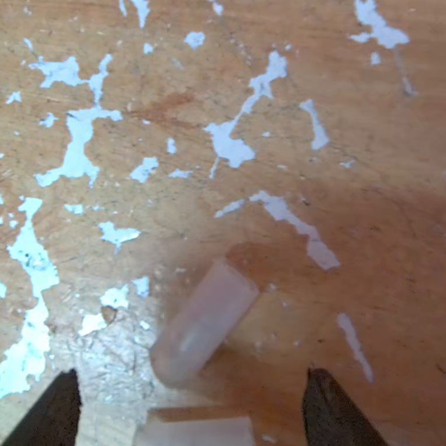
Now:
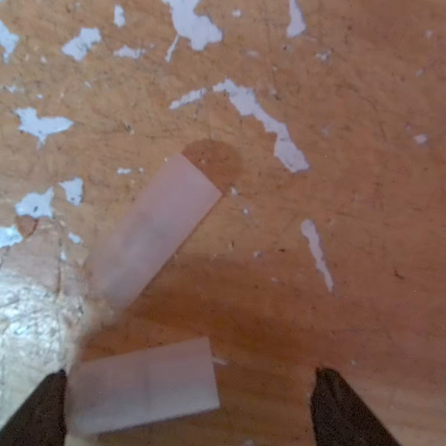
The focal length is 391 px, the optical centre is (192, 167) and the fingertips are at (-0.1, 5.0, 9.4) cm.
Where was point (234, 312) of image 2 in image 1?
[278, 395]
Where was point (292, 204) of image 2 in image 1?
[327, 298]
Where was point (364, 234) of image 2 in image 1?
[402, 328]
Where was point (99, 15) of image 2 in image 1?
[156, 146]
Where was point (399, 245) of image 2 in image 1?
[439, 340]
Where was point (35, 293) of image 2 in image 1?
[117, 368]
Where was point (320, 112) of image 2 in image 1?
[348, 214]
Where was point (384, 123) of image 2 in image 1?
[412, 223]
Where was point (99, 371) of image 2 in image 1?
[157, 435]
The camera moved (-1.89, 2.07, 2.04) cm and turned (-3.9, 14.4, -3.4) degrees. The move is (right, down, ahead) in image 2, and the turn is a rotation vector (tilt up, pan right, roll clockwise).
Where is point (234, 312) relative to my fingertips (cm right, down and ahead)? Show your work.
Match in image 1: (278, 395)
Lens distortion: small
With the camera's turn undone = (278, 395) rotated by (3.9, -14.4, 3.4) degrees = (165, 358)
Parallax in x = 165 - 234 = -69 px
Pixels from centre = 165 - 192 = -27 px
Depth = (focal length * move right - pixels from centre * move ahead) / parallax = (391 * (-1.89) - (-27) * 2.04) / (-69) = (-738.99 - (-55.08)) / (-69) = -683.91 / (-69) = 9.9 cm
Right of the camera ~ 1.0 cm
Down from the camera ~ 3.4 cm
Offset = (right, down, depth) - fingertips = (1.0, 3.4, 9.9) - (-0.1, 5.0, 9.4) = (1.1, -1.6, 0.5) cm
Would the fingertips close on that exact spot? maybe
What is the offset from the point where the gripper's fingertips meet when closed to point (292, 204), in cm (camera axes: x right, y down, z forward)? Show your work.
Match in image 1: (327, 298)
Lens distortion: small
With the camera's turn undone = (327, 298) rotated by (3.9, -14.4, 3.4) degrees = (216, 268)
Parallax in x = 216 - 292 = -76 px
Pixels from centre = 216 - 192 = 24 px
Depth = (focal length * move right - pixels from centre * move ahead) / parallax = (391 * (-1.89) - 24 * 2.04) / (-76) = (-738.99 - 48.96) / (-76) = -787.95 / (-76) = 10.4 cm
Right of the camera = (x - centre x) * depth / focal length = (292 - 192) * 10.4 / 391 = 2.7 cm
Down from the camera = (y - centre y) * depth / focal length = (204 - 167) * 10.4 / 391 = 1.0 cm
Offset = (right, down, depth) - fingertips = (2.7, 1.0, 10.4) - (-0.1, 5.0, 9.4) = (2.8, -4.0, 1.0) cm
Would the fingertips close on that exact spot? no
